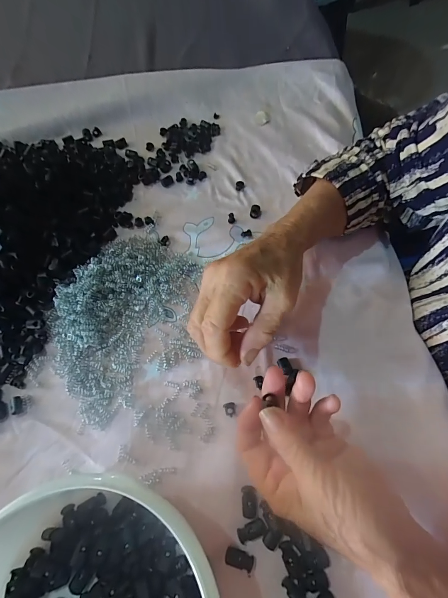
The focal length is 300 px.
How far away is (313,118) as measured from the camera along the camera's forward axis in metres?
0.41

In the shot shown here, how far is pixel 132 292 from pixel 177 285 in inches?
1.81

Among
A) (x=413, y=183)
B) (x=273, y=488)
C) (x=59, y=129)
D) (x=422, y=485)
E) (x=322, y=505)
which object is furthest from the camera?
(x=59, y=129)

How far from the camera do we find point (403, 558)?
17.5cm

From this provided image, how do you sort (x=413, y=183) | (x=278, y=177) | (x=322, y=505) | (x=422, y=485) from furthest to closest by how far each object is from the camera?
1. (x=278, y=177)
2. (x=413, y=183)
3. (x=422, y=485)
4. (x=322, y=505)

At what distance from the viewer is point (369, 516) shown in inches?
6.95

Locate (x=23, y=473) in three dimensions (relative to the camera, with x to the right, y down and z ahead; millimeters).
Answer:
(-168, 146, 250)

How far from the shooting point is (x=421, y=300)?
282 mm

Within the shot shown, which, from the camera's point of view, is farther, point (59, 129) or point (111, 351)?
point (59, 129)

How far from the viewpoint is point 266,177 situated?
1.212 ft

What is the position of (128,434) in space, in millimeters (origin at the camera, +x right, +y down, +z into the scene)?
(-82, 116, 257)

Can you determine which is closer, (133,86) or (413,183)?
(413,183)

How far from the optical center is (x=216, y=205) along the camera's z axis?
1.168ft

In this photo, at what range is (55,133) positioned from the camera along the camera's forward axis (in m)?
0.40

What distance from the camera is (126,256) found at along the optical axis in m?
0.32

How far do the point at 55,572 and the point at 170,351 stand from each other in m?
0.17

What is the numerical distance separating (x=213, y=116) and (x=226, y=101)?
28 mm

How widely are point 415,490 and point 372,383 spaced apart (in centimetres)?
8.2

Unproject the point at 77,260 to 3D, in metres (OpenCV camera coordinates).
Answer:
(-0.157, -0.041, 0.319)

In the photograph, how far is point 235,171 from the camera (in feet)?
1.23

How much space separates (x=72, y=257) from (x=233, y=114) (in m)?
0.29

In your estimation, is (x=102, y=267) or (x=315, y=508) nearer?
(x=315, y=508)

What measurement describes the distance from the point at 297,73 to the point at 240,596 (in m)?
0.59
